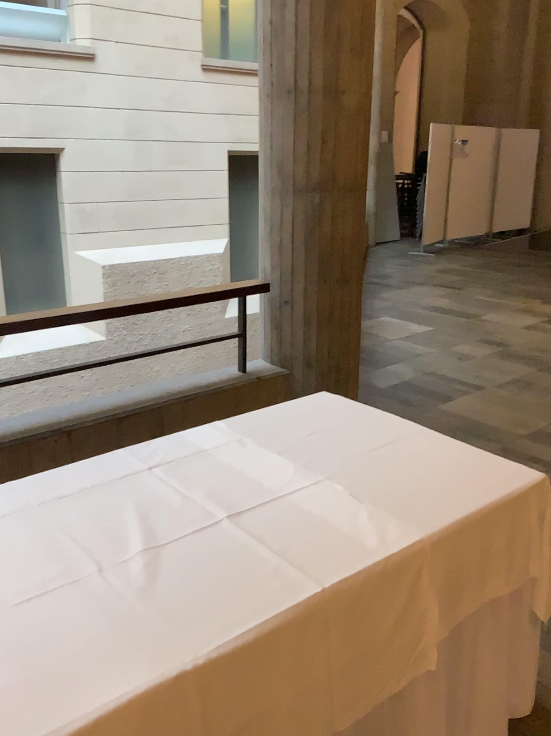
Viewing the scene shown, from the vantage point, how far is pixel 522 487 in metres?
1.84

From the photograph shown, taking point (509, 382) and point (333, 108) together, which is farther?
point (509, 382)

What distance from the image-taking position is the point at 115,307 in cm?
284

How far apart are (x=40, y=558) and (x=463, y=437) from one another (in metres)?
2.88

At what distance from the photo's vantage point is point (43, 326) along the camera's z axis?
8.99 feet

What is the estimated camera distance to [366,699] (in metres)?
1.48

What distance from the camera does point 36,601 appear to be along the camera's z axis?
1319 millimetres

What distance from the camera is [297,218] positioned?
3.28 meters

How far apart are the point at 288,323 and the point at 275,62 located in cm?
120

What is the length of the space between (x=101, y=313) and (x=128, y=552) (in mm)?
1490

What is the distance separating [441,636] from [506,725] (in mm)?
581

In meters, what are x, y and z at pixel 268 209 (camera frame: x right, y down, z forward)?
(-0.03, -0.76, 3.29)

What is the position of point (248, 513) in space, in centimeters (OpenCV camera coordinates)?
(-6, 34, 164)

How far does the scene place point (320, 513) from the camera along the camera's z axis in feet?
5.39

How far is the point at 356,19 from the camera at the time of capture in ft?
10.1

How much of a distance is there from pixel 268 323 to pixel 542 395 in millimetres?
2059

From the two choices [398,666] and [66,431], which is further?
[66,431]

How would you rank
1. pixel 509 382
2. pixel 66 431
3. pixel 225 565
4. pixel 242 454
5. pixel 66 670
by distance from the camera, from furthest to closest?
1. pixel 509 382
2. pixel 66 431
3. pixel 242 454
4. pixel 225 565
5. pixel 66 670

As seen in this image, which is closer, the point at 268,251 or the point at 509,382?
the point at 268,251

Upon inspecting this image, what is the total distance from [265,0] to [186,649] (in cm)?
274

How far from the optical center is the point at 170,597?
1327 mm

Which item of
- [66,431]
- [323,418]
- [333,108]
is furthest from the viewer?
[333,108]

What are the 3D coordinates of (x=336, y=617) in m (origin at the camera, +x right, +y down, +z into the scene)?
(0.12, 0.49, 1.39)
